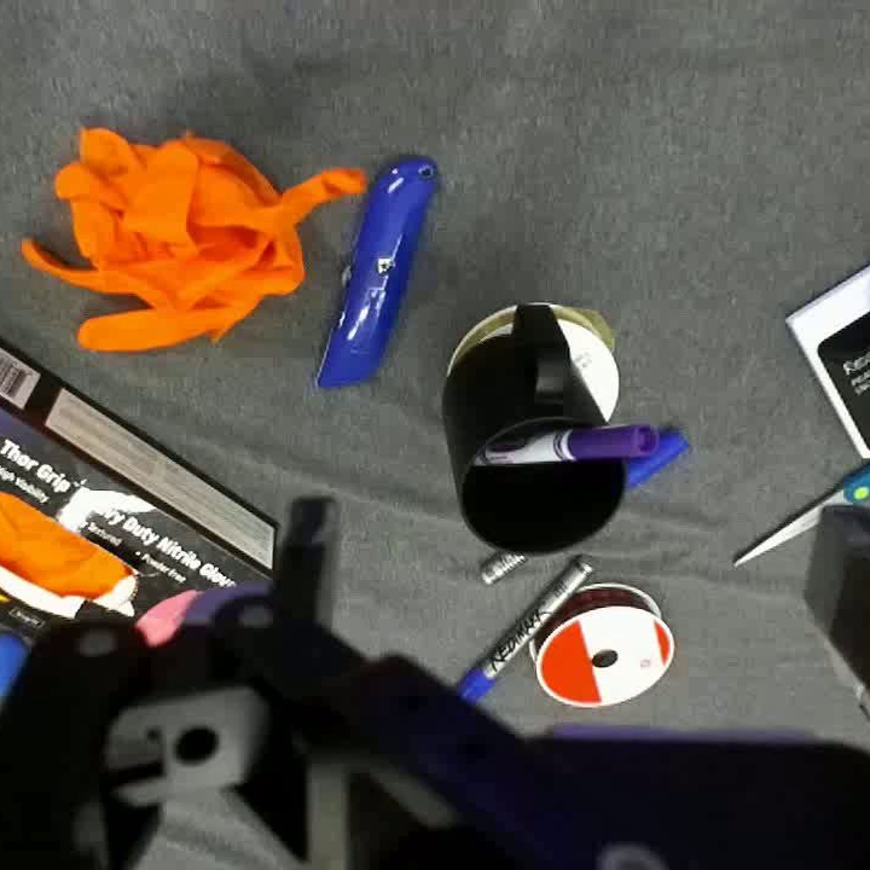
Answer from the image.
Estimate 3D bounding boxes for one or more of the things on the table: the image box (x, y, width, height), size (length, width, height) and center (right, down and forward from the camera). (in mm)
orange nitrile glove: [22, 129, 344, 221]; [168, 111, 68]; [-119, -94, 448] mm

